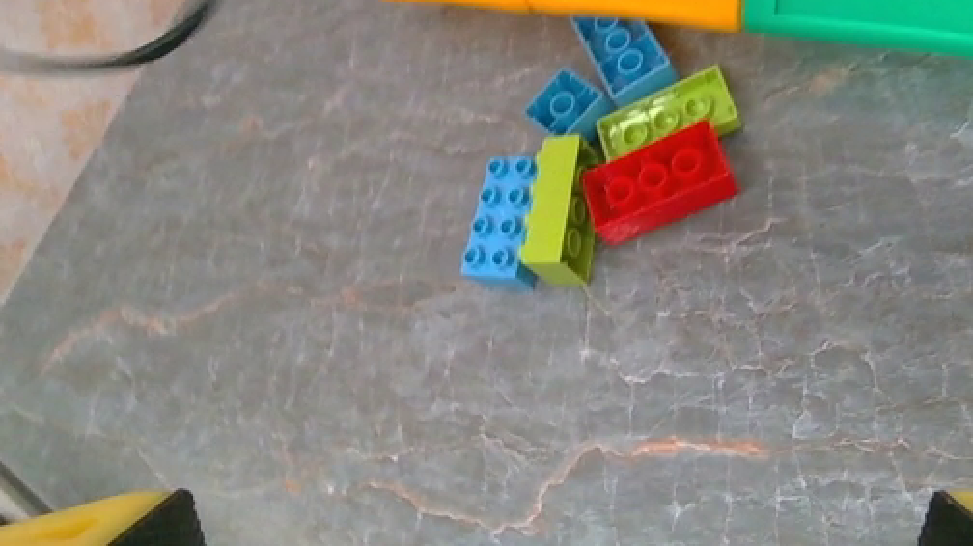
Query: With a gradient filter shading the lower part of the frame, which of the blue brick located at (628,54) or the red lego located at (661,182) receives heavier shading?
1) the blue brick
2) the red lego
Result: 2
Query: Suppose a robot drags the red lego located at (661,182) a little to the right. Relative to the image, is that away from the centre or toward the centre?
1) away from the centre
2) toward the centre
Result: 1
